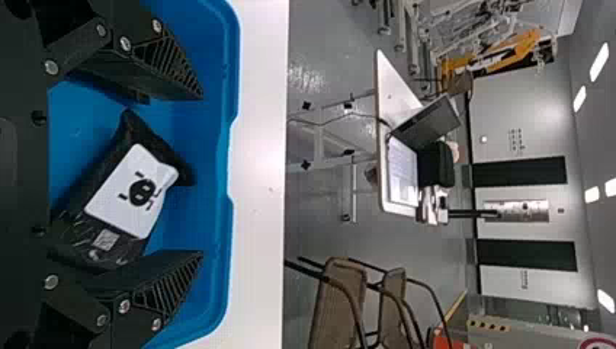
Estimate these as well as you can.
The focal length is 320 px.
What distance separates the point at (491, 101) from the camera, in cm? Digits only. 765.9
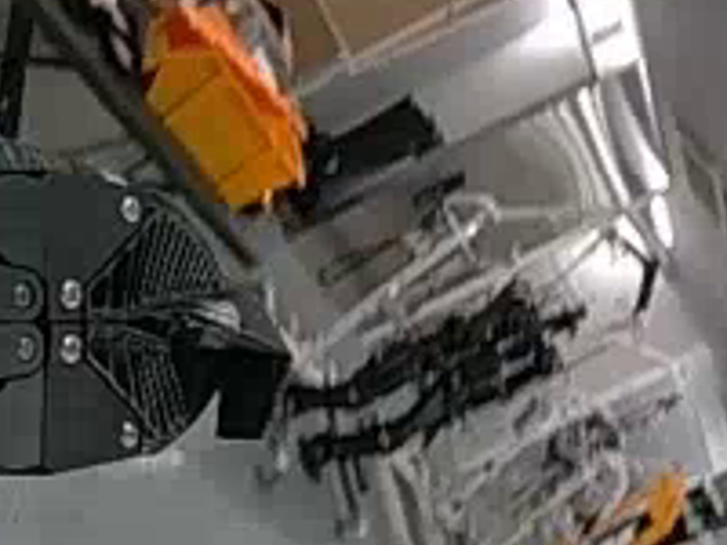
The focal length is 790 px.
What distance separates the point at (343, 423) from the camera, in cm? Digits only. 392.1
